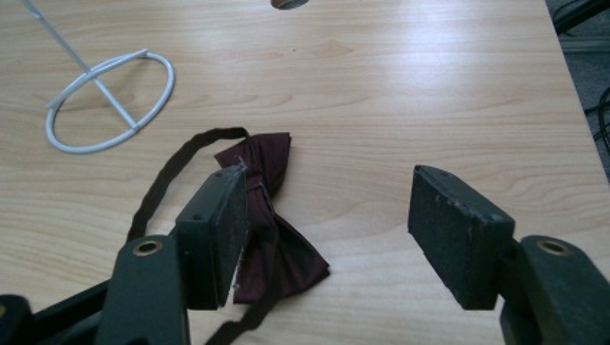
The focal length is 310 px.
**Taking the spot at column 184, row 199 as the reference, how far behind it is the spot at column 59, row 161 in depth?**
Roughly 4.7 cm

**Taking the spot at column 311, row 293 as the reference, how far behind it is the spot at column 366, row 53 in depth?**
Roughly 10.2 cm

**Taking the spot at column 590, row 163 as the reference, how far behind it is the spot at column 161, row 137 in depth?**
Roughly 8.1 cm

